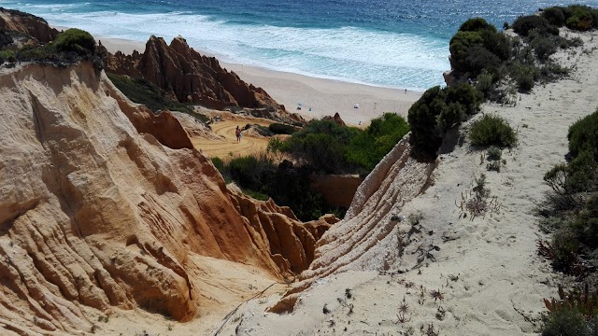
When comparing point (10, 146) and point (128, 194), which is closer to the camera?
point (10, 146)

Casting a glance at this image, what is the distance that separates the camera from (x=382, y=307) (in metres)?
8.45

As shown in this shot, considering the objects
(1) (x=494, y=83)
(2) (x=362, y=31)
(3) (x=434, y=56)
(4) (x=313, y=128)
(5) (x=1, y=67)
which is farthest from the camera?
(2) (x=362, y=31)

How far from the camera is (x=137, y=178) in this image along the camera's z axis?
15.5m

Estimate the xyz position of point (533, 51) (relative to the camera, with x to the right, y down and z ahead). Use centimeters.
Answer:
(852, -424, 2055)

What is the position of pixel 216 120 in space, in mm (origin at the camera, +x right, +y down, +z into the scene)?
(-6090, -3475, 41562)

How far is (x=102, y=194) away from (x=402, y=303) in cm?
820

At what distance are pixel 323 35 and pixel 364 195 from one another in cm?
6355

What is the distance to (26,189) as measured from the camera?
40.0ft

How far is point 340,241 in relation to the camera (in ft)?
49.4

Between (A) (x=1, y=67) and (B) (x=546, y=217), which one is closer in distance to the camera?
(B) (x=546, y=217)

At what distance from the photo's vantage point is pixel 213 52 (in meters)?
69.0

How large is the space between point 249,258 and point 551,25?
1598cm

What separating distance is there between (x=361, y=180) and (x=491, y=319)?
57.0 ft

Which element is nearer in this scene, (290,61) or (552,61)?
(552,61)

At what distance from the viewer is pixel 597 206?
31.9 feet

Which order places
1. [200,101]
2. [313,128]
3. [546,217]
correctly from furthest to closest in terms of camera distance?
[200,101], [313,128], [546,217]

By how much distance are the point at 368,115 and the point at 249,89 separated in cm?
1062

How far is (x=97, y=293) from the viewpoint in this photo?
12266 mm

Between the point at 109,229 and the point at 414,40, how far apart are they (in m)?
65.1

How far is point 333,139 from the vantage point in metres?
27.7

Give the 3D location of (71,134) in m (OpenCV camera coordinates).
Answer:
(-5.43, -0.79, 13.47)

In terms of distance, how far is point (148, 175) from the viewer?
16.0 m
